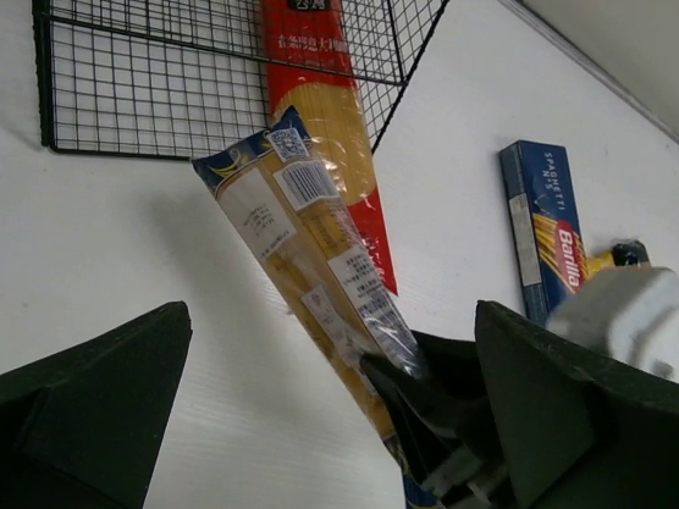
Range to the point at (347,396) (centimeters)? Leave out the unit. 38.4
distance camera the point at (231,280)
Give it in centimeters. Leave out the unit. 36.2
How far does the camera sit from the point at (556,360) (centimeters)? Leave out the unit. 9.2
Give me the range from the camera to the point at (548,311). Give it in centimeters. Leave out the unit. 48.3
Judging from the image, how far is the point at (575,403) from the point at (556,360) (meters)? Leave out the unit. 0.011
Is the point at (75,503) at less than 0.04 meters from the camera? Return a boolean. false
